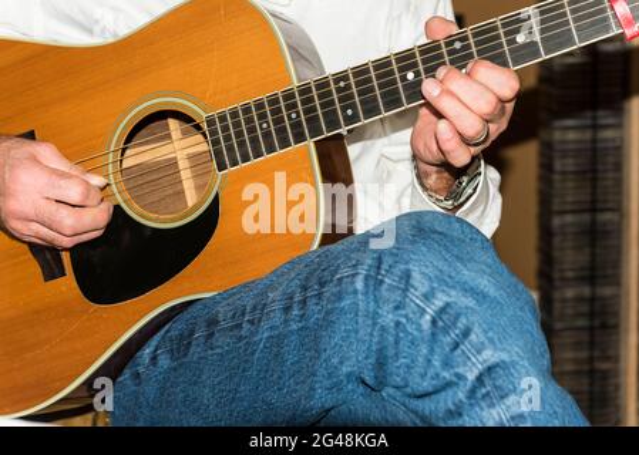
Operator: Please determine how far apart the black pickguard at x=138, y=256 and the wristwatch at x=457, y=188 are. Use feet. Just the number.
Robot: 1.1
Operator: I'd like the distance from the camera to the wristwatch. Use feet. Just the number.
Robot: 4.7
